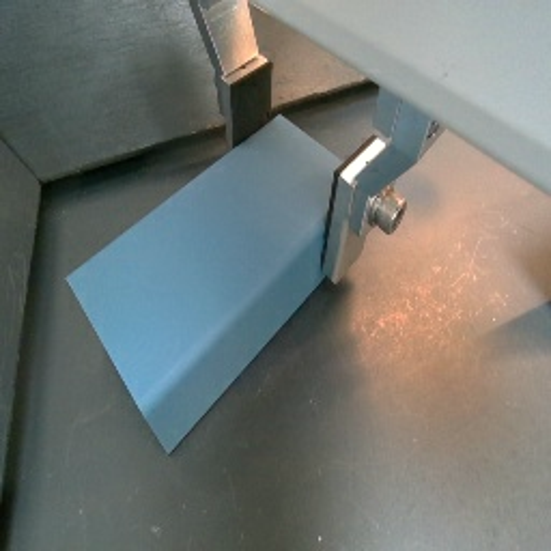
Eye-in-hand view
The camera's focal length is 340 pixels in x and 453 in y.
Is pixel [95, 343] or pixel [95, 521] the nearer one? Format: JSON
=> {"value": "pixel [95, 521]"}
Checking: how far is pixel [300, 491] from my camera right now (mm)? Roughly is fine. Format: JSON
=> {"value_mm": 106}
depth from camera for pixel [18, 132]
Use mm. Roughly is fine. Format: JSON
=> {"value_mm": 174}
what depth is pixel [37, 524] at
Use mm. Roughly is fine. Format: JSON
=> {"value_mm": 104}
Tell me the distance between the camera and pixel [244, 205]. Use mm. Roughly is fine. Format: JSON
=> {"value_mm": 135}
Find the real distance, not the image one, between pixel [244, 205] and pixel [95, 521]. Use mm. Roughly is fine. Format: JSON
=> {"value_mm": 95}
